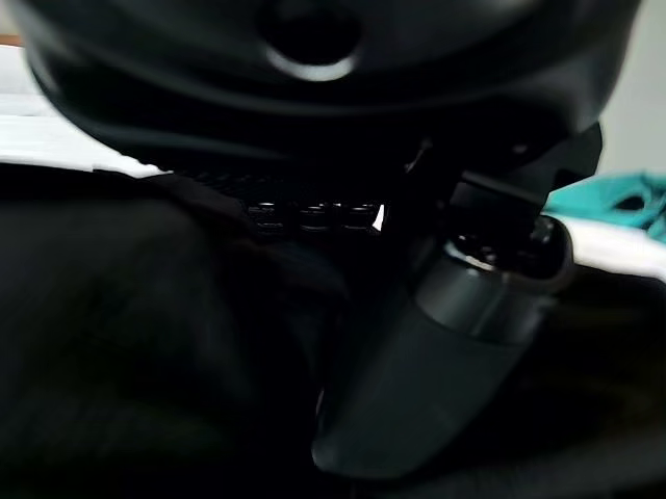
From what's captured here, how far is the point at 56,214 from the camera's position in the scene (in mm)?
120

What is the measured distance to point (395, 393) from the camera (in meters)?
0.066

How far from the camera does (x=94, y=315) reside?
106 mm

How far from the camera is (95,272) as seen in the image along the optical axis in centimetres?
11.3

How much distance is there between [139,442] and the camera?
94mm

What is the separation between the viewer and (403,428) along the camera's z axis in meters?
0.070

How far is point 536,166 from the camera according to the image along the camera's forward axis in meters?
0.060

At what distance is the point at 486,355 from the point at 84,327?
0.399 feet

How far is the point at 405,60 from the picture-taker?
2.01 inches

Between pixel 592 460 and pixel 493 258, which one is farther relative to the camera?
pixel 592 460

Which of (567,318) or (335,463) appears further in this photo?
(567,318)

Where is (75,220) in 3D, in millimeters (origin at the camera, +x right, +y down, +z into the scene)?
(-105, -16, 121)

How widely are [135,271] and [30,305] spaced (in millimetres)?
30

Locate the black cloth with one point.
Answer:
(136, 344)

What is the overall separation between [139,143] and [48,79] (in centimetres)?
1.8

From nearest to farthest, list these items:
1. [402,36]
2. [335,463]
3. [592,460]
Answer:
[402,36]
[335,463]
[592,460]

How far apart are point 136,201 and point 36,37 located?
0.308 ft

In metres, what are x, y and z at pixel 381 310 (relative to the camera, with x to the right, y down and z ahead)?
(0.007, 0.010, 0.066)
